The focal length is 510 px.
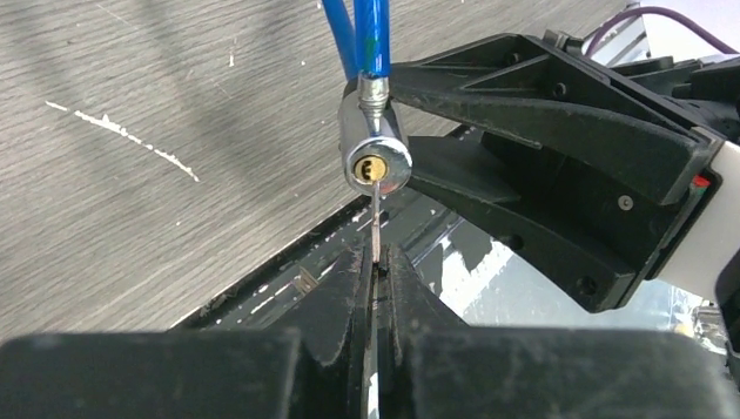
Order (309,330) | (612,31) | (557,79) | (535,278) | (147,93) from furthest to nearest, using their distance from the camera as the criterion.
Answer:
(612,31) → (535,278) → (147,93) → (557,79) → (309,330)

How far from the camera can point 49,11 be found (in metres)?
0.23

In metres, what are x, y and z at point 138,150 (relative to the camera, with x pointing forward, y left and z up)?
(0.259, 0.118, 0.030)

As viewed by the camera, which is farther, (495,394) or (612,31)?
(612,31)

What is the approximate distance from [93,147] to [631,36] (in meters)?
0.68

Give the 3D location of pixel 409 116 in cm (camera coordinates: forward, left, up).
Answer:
(38.7, -3.0, 7.1)

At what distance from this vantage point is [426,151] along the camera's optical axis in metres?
0.22

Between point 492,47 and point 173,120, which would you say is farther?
point 173,120

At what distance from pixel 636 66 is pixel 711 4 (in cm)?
33.3

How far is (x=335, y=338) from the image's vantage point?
0.248ft

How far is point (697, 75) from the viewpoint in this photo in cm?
26.9

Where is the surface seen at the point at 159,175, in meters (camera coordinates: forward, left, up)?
(0.267, 0.110, 0.018)

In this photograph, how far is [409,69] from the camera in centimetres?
19.9

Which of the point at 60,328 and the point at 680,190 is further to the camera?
the point at 60,328

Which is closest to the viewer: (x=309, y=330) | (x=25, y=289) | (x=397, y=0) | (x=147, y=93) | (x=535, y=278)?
(x=309, y=330)

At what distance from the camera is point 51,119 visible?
0.768 feet

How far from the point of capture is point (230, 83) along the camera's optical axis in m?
0.29

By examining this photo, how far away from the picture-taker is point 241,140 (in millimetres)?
297

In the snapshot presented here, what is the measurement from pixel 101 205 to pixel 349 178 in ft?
0.47

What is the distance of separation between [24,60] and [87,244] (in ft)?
0.29

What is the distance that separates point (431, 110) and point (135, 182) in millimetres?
161

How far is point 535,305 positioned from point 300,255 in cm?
28.4

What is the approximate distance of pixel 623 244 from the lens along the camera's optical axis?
190mm
